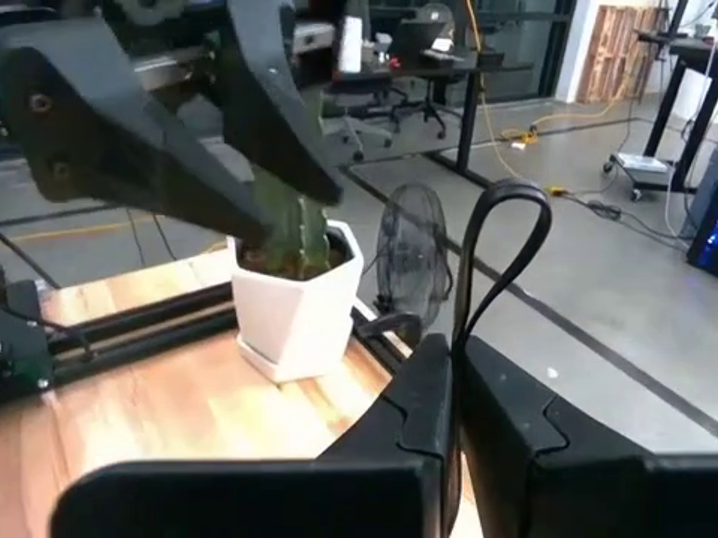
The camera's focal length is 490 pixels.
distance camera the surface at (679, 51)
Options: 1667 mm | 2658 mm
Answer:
2658 mm
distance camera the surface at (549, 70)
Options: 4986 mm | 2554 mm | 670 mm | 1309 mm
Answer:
4986 mm
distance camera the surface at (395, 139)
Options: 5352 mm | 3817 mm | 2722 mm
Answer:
3817 mm
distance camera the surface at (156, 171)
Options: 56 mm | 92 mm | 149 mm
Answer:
149 mm
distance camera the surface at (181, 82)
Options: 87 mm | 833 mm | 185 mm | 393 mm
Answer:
185 mm
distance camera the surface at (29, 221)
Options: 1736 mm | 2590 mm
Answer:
2590 mm
